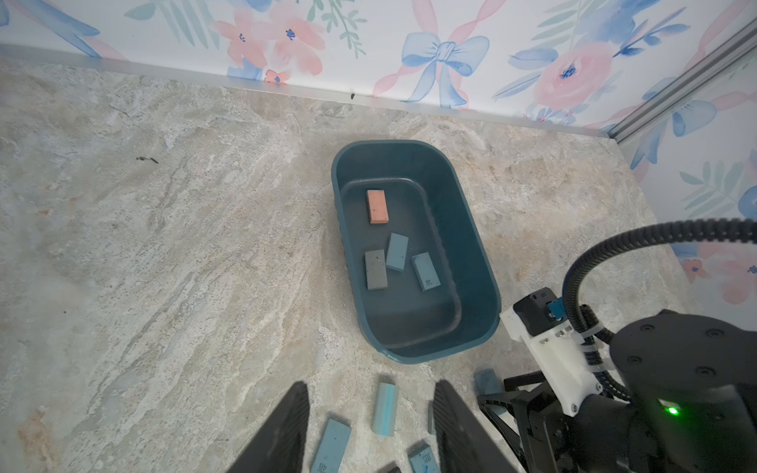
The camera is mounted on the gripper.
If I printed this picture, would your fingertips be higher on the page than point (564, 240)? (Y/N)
N.

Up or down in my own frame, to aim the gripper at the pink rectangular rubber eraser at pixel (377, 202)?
In the gripper frame, the vertical direction toward the pink rectangular rubber eraser at pixel (377, 202) is down.

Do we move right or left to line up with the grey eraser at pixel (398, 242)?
Relative to the end effector, the grey eraser at pixel (398, 242) falls on the right.

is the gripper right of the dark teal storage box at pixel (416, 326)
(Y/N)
N

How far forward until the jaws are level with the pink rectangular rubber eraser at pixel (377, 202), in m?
In the pointing direction, the distance still to close between the jaws and the pink rectangular rubber eraser at pixel (377, 202) is 0.280 meters.

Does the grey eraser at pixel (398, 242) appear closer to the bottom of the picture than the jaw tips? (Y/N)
N.

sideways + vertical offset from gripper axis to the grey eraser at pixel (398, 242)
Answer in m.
The alignment correction needed for the grey eraser at pixel (398, 242) in gripper coordinates is 0.032 meters right and 0.071 meters down.

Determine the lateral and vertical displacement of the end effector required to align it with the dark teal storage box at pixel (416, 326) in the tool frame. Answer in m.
The alignment correction needed for the dark teal storage box at pixel (416, 326) in the gripper's own frame is 0.053 meters right and 0.145 meters down.

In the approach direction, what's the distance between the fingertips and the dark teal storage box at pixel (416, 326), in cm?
The remaining forward travel before the fingers are even with the dark teal storage box at pixel (416, 326) is 18.2 centimeters.

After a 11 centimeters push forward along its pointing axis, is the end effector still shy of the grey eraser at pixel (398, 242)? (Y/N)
Y

